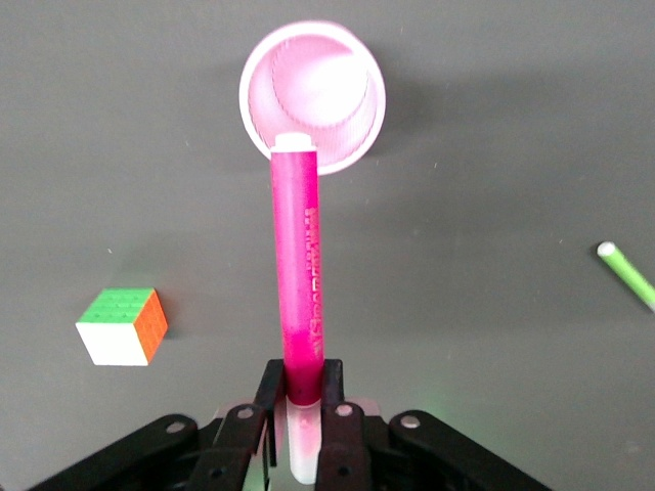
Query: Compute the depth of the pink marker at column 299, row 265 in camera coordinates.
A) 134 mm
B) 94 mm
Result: A)
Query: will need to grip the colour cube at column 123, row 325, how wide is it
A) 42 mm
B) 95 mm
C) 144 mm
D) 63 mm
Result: B)
